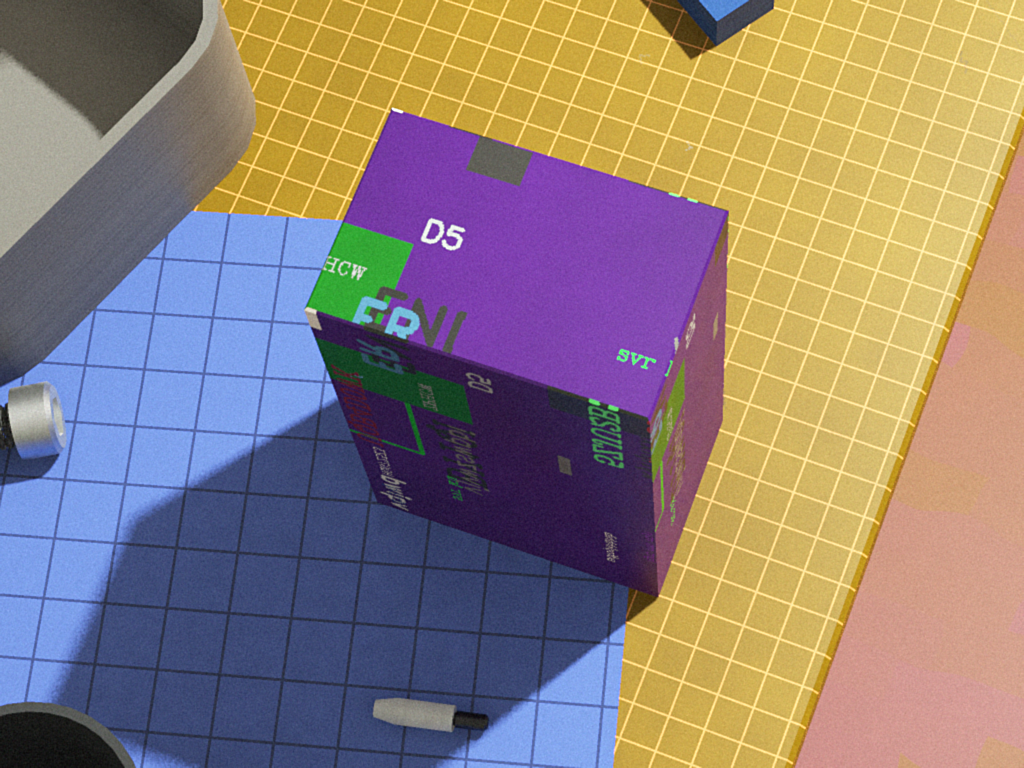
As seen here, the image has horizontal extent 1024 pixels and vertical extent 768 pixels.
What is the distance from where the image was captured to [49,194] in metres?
0.775

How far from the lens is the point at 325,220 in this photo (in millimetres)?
847

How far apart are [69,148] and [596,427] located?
11.41 inches

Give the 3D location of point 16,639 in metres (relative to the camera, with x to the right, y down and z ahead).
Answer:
(-0.164, 0.084, 0.799)

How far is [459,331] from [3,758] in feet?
0.682

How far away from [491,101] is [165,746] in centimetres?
25.4

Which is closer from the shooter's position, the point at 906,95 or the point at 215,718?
the point at 215,718

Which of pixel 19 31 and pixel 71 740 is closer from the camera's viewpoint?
pixel 71 740

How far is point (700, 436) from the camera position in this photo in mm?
760

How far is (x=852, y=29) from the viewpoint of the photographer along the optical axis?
2.824 feet

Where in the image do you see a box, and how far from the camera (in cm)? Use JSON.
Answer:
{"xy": [527, 347], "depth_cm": 64.6}

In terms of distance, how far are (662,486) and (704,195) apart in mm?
167

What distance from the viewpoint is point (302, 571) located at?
80.0cm

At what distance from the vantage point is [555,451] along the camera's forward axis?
68.8 centimetres

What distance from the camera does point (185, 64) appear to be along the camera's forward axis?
78.9 cm

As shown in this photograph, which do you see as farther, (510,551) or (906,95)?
(906,95)

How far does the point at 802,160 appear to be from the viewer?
33.19 inches

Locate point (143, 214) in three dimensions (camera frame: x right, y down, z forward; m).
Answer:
(-0.126, -0.058, 0.825)
